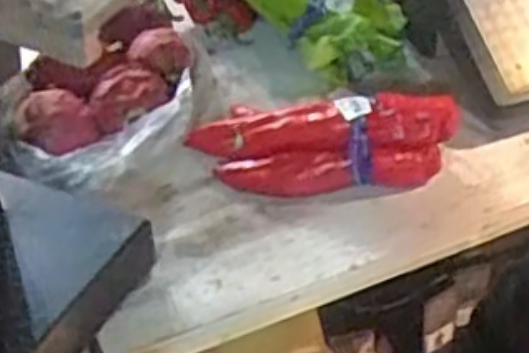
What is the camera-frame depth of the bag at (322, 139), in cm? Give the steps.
Edges: (186, 142), (459, 122)
True size parallel to the image plane ≈ 25.3 cm
Apparent size = √((459 − 186)² + (142 − 122)²) = 274 px
Focal length ≈ 970 px
Depth = focal length × true size / apparent size = 970 × 25.3 / 274 = 89.6 cm
